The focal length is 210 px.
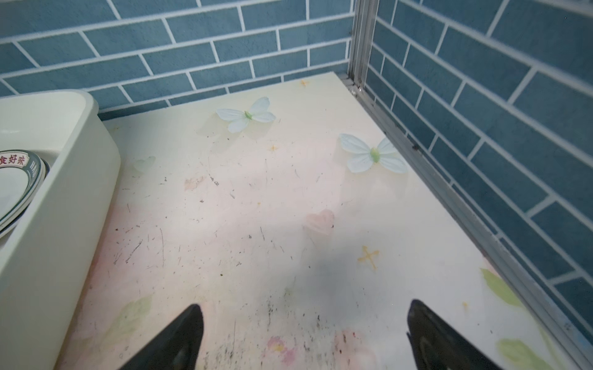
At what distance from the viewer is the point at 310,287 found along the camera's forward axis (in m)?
0.220

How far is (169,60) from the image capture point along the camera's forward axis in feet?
1.278

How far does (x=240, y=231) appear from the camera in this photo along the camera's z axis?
25.9 centimetres

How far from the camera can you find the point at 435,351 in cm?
7.3

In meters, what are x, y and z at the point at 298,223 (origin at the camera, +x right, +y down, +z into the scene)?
(-0.003, 0.035, 0.263)

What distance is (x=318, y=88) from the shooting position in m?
0.440

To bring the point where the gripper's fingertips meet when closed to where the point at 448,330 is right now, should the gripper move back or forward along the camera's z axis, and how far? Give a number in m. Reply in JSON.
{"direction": "back", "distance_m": 0.021}

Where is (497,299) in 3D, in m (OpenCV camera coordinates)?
(0.194, 0.098, 0.205)

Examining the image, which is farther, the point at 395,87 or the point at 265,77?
the point at 265,77

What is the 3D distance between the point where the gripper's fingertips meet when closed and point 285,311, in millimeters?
129

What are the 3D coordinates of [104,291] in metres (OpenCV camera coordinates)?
(-0.208, 0.097, 0.219)

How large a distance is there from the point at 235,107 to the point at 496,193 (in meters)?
0.442

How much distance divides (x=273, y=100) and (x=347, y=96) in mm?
151

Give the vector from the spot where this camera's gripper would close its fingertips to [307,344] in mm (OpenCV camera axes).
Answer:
(6, 79, 98)

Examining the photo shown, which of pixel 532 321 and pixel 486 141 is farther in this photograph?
pixel 486 141

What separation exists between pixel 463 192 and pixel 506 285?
144mm

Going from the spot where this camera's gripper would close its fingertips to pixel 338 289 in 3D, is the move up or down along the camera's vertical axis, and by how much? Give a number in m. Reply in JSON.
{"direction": "down", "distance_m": 0.043}

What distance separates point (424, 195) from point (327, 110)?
0.222m

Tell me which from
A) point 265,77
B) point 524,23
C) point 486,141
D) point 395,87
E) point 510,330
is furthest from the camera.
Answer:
point 265,77

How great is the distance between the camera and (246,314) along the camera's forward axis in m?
0.207

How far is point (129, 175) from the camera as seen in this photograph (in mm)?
317

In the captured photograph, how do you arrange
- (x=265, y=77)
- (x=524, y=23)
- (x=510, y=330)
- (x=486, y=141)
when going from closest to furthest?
(x=510, y=330), (x=524, y=23), (x=486, y=141), (x=265, y=77)

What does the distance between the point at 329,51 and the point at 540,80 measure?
0.365 metres

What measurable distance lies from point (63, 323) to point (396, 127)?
0.513 metres

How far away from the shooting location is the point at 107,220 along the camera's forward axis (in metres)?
0.270

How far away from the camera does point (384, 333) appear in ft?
0.637

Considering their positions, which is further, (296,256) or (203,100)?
(203,100)
